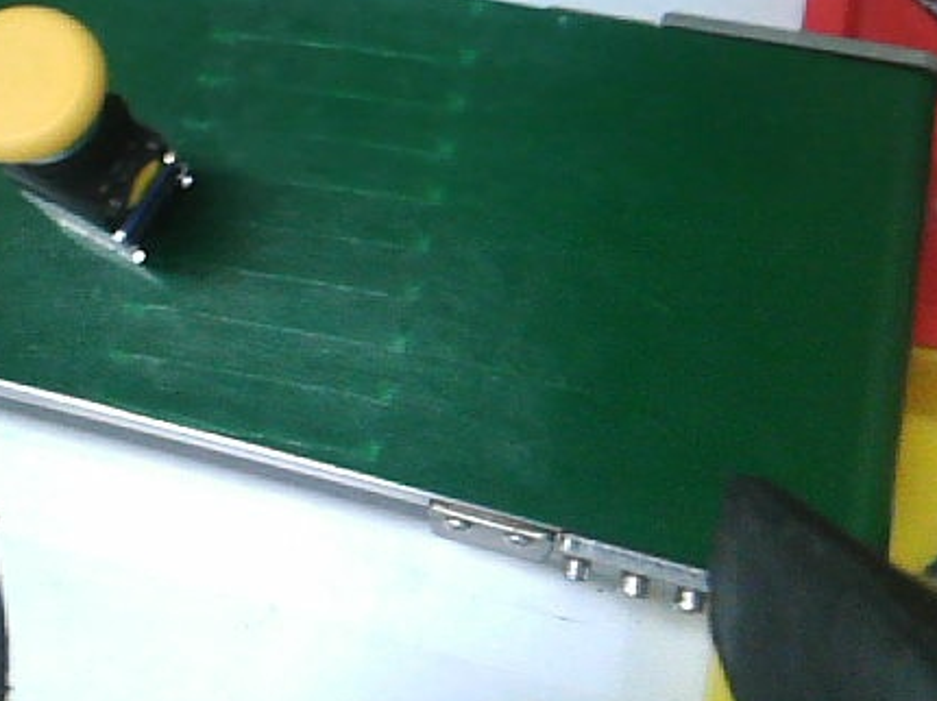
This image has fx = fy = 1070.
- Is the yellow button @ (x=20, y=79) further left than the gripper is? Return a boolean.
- True
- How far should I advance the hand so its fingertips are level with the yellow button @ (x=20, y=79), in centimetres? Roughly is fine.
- 14 centimetres.
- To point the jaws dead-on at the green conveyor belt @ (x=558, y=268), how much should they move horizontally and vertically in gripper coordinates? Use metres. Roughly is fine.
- Right by 0.05 metres, down by 0.03 metres.
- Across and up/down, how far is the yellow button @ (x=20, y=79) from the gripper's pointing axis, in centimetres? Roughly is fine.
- Left by 8 centimetres, up by 3 centimetres.
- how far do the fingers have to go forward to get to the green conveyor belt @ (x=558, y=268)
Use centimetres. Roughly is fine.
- 18 centimetres.
